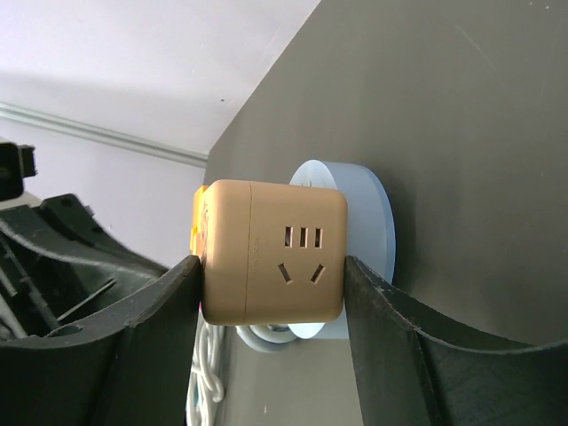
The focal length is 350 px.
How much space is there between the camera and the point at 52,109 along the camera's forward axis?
77.2cm

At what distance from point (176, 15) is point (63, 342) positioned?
0.464m

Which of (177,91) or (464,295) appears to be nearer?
(464,295)

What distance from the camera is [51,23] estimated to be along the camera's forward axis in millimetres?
474

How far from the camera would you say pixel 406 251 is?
17.8cm

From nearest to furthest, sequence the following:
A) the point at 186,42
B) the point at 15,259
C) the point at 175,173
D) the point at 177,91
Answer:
the point at 15,259 → the point at 186,42 → the point at 177,91 → the point at 175,173

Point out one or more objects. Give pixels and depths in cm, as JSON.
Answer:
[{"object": "pale blue round disc", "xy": [367, 199], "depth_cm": 17.3}, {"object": "tan plastic cube", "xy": [276, 257], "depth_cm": 13.0}]

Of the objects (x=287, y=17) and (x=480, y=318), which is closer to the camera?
(x=480, y=318)

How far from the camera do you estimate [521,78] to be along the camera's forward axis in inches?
5.44

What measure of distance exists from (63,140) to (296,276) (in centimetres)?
88.1

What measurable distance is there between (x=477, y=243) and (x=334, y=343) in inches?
4.49

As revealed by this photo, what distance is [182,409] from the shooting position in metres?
0.113

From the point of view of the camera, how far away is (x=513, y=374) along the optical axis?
45 mm

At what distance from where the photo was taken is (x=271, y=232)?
13.1 cm

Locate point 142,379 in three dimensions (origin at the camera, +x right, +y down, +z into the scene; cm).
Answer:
(-3.3, 3.8, 8.0)

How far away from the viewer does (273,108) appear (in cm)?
44.9

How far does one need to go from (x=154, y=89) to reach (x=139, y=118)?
162mm

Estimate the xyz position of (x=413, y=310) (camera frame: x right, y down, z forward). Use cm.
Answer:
(3.3, 2.4, 8.9)
